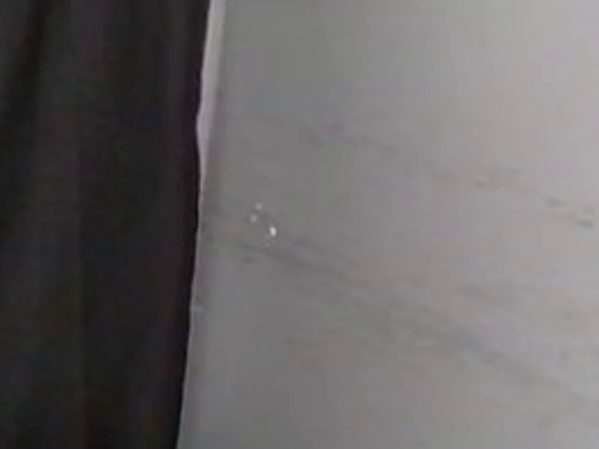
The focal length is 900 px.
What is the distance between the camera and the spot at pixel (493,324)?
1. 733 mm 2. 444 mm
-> 1
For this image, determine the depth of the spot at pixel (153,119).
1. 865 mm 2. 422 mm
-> 1
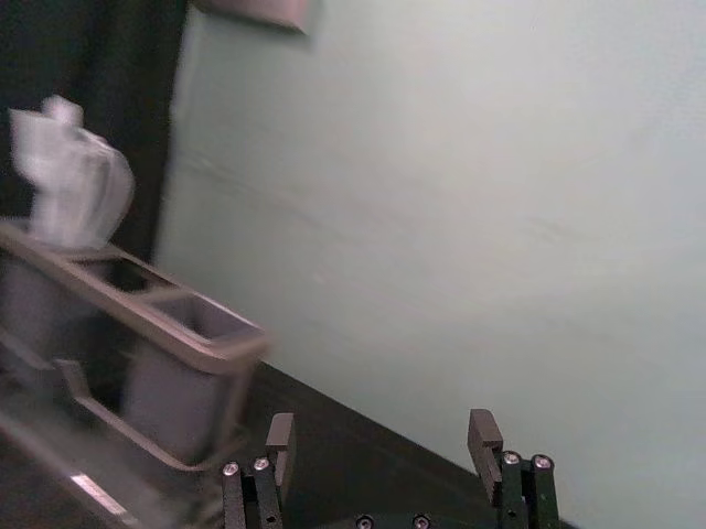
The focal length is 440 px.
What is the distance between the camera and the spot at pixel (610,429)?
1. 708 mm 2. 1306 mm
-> 1
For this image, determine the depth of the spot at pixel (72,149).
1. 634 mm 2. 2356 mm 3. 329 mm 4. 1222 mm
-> 3
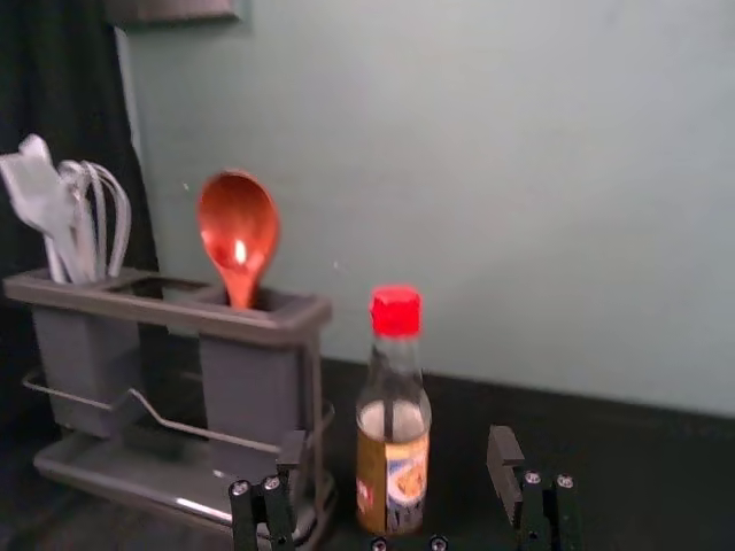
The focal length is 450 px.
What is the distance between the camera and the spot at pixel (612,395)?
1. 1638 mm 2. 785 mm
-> 2
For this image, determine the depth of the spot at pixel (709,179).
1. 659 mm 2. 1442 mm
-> 1
